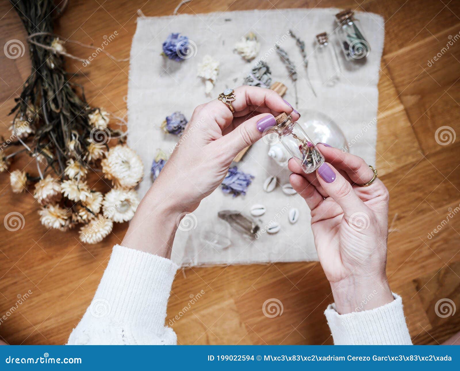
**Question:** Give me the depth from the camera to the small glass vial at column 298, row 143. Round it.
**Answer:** about 50 centimeters

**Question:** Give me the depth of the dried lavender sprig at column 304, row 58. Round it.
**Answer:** about 61 centimeters

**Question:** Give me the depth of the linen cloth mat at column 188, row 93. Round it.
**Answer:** about 61 centimeters

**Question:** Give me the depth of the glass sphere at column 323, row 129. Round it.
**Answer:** about 57 centimeters

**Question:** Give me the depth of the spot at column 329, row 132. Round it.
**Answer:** about 57 centimeters

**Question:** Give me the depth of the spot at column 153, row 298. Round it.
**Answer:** about 47 centimeters

